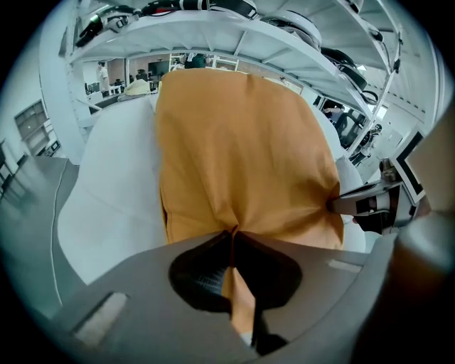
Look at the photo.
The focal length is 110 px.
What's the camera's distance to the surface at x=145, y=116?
roughly 15.2 centimeters
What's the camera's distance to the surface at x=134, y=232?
roughly 10.3 centimeters
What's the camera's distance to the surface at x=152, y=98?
roughly 17.5 centimeters
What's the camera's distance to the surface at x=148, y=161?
roughly 13.5 centimeters
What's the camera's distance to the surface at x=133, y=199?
roughly 11.5 centimeters
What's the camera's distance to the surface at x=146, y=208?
roughly 11.8 centimeters
